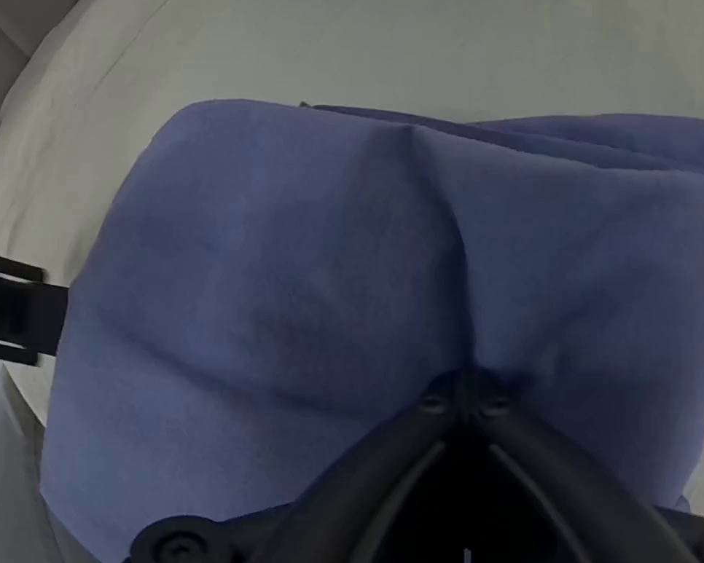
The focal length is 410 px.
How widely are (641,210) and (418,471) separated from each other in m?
0.087

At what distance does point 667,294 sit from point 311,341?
4.33 inches

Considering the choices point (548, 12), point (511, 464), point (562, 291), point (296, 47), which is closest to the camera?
point (511, 464)

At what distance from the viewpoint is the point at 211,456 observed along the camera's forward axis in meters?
0.147

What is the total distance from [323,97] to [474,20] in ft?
0.265

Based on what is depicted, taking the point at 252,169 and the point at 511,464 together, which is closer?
the point at 511,464

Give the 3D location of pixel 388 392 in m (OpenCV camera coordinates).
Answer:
(0.010, 0.035, 0.127)

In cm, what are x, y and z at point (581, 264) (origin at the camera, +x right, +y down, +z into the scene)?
(6.1, -0.3, 10.0)

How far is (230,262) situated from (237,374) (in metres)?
0.042

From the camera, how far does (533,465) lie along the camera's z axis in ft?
0.223

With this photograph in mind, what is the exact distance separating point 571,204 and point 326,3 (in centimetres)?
19.5

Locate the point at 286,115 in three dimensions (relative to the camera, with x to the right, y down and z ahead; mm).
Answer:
(-29, -66, 162)

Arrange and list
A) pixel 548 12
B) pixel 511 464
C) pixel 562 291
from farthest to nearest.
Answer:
pixel 548 12 > pixel 562 291 > pixel 511 464

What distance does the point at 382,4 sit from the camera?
189mm

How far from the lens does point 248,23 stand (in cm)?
23.7

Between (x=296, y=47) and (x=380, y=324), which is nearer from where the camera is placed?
(x=380, y=324)

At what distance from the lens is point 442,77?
0.157 m

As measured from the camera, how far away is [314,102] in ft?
0.602

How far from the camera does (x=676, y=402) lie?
0.081m

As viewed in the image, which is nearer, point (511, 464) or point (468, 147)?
point (511, 464)

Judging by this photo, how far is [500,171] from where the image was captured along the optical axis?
0.379ft

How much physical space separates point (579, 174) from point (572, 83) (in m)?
0.056

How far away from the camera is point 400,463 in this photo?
75mm
